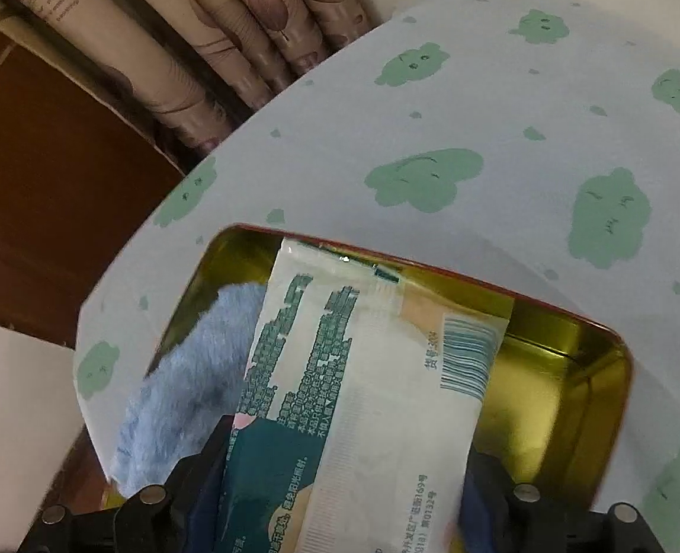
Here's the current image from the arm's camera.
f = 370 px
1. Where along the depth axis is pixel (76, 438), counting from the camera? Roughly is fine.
93 cm
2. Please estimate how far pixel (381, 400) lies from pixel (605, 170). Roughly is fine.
17 cm
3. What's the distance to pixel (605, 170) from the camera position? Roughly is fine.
15 cm
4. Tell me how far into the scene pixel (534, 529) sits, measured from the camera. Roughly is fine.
5 cm
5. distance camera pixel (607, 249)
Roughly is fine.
13 cm
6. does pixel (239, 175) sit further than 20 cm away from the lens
Yes
